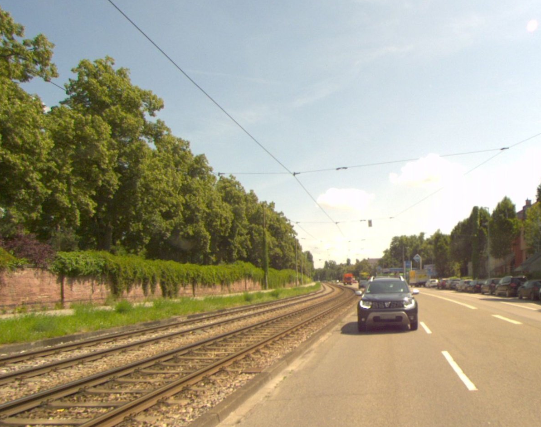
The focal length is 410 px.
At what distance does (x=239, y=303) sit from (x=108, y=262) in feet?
23.8

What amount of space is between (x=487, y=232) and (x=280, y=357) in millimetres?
53544

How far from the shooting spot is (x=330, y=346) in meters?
10.1

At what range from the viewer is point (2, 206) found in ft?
73.2

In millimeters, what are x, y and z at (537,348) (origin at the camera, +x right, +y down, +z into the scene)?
(5796, 2877, 7617)

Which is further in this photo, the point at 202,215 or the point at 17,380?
the point at 202,215

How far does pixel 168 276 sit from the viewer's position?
108 feet

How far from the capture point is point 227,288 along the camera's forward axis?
4503cm

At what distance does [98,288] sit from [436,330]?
19.9 meters

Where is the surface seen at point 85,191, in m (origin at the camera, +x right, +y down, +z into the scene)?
(-8.75, -0.85, 24.84)

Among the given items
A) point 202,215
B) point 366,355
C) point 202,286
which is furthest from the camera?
point 202,215

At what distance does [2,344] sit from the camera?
11.0 m

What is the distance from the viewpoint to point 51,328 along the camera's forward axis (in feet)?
41.2

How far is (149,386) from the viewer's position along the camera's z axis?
24.4 ft

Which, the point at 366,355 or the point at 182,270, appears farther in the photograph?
the point at 182,270

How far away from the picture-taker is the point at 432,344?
9239mm

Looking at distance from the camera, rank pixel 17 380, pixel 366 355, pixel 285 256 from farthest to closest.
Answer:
pixel 285 256 > pixel 366 355 > pixel 17 380

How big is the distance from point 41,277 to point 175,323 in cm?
832

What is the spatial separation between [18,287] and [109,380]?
49.0ft

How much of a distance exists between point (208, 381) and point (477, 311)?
14.0 m

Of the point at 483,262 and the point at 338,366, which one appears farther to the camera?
the point at 483,262

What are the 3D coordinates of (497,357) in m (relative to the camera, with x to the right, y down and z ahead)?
(4.47, 2.82, 7.12)

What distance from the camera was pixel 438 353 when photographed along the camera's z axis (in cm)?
806
